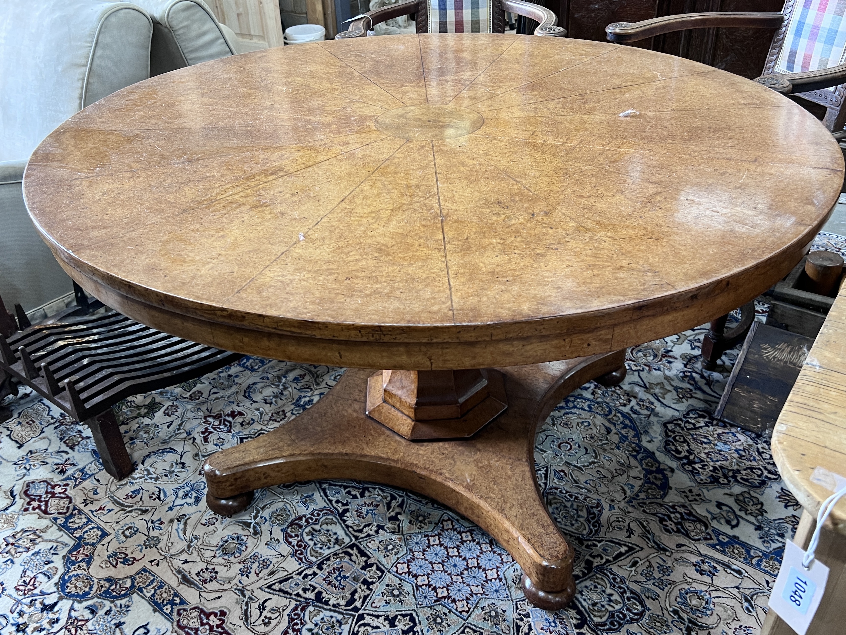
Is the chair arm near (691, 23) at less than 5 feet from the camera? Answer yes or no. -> no
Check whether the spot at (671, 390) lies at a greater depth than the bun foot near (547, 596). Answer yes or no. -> yes
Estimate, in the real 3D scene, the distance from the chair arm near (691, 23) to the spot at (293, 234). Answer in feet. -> 4.5 feet
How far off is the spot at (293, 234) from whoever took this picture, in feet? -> 4.5 feet
